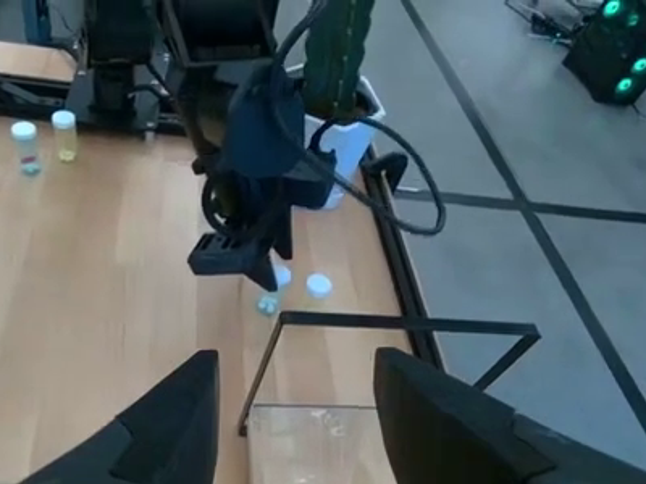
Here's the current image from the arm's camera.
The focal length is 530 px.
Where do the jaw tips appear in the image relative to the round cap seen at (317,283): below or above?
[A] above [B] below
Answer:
B
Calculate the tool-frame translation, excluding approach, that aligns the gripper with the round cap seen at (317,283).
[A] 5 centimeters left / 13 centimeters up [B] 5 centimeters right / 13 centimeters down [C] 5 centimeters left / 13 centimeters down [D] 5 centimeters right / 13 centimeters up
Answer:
B
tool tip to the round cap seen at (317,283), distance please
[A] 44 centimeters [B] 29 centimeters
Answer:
A
